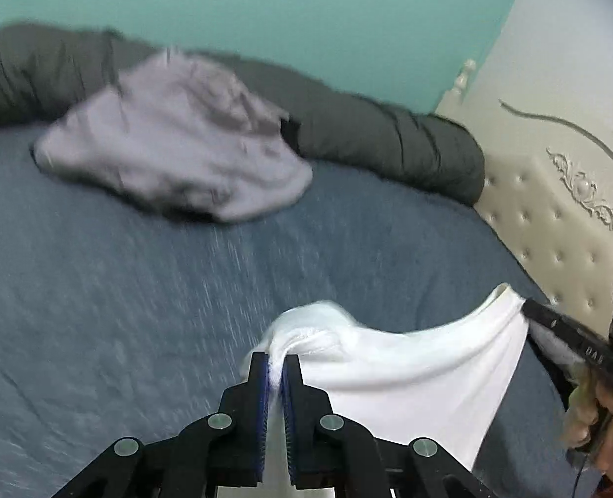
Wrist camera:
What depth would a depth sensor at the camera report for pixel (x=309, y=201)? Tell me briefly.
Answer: Around 23.6 inches.
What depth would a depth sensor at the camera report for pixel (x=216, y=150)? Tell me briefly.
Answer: Around 17.6 inches.
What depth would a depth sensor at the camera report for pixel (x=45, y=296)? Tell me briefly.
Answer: Around 8.8 inches.
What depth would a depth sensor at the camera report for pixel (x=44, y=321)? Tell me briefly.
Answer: Around 8.1 inches.
